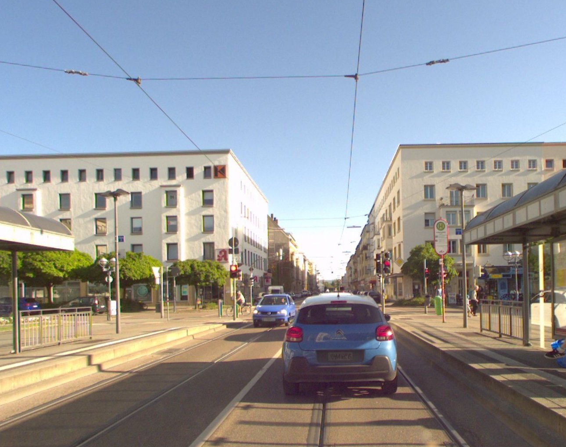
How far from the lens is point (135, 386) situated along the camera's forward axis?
724 cm

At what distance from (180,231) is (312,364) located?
1857 inches

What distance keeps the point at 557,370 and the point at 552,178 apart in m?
2.70

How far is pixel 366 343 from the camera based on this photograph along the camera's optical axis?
5.70m

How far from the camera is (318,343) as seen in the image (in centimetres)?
579

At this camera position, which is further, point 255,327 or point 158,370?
point 255,327

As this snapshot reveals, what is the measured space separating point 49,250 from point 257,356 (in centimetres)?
510

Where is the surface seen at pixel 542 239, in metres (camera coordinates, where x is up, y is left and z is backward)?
(-0.31, -5.27, -8.14)

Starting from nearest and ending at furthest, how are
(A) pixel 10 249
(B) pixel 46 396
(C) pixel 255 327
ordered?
1. (B) pixel 46 396
2. (A) pixel 10 249
3. (C) pixel 255 327

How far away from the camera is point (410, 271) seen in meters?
41.0

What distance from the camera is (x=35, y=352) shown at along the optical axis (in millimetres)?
10105

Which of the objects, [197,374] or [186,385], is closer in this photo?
[186,385]

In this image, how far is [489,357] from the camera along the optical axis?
6643 mm

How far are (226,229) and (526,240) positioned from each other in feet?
143

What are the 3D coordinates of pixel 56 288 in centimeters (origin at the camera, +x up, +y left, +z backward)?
(-784, 2594, -5241)

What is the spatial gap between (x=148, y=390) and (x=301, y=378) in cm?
261

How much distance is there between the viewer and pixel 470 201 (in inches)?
1883

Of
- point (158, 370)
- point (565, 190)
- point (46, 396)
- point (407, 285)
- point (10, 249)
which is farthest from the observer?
point (407, 285)

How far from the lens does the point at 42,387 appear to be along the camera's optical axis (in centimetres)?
710

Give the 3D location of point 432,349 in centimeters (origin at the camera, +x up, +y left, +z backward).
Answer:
(-267, -323, -861)

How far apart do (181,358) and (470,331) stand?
793 centimetres

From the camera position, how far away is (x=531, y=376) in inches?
198

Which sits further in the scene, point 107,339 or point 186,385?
point 107,339
